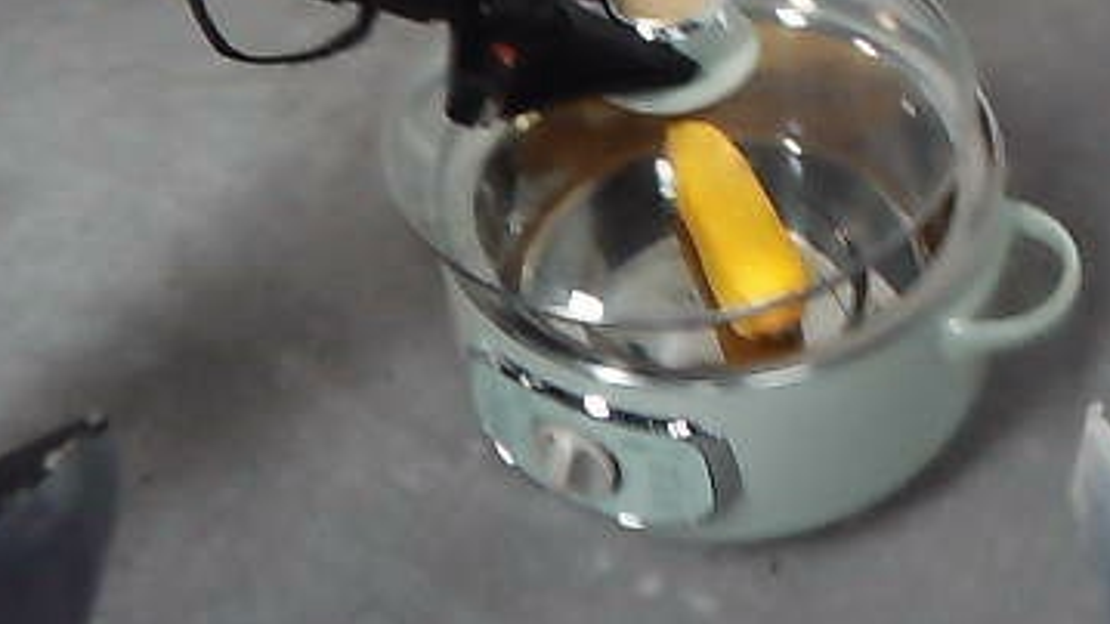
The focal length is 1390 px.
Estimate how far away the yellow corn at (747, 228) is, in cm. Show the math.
Actual size ≈ 4.1 cm
Opposite edges: (691, 248), (779, 217)
Apparent size = √((779 - 691)² + (248 - 217)²) = 93 px
Depth = focal length · actual size / apparent size = 1390 · 4.1 / 93 = 61.3 cm
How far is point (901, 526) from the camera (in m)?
0.60
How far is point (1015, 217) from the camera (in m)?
0.56
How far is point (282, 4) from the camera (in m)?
0.88
